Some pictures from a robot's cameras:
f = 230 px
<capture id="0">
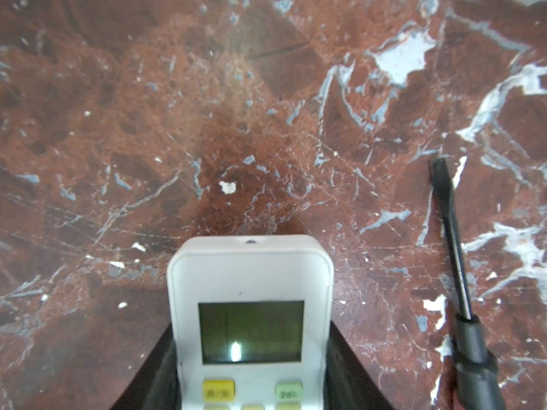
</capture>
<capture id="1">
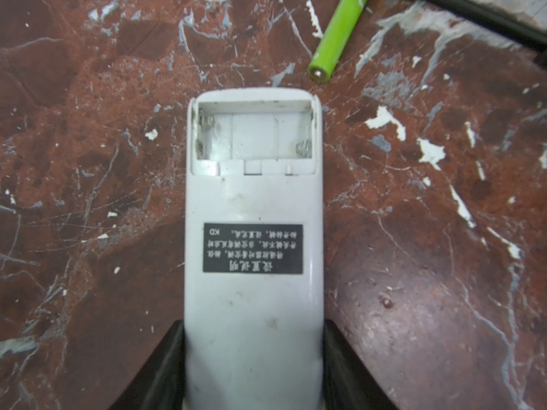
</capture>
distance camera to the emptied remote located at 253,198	0.086 metres
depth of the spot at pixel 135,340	0.105 metres
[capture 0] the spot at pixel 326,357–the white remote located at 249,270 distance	0.045 metres
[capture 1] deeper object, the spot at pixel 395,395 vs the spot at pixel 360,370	The spot at pixel 395,395
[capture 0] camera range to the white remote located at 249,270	0.073 metres
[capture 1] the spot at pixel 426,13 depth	0.106 metres
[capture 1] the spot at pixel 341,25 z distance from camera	0.101 metres
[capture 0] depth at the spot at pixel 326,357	0.087 metres
